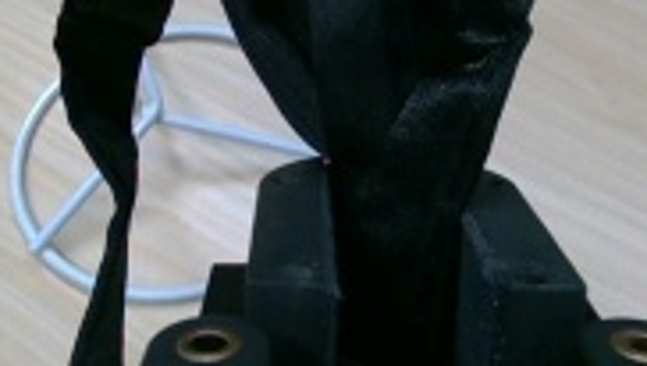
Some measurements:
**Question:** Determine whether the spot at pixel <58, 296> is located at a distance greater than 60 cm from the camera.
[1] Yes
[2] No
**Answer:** 2

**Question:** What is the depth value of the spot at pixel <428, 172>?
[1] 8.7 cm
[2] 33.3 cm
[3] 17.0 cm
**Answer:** 1

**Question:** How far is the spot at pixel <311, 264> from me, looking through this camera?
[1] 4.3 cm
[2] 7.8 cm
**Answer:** 2

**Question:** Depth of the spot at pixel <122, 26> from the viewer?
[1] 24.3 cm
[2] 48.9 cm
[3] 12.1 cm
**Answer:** 3

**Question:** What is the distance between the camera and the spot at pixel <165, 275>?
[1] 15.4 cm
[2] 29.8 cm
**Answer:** 2

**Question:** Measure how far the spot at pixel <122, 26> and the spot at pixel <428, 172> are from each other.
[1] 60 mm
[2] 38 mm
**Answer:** 1

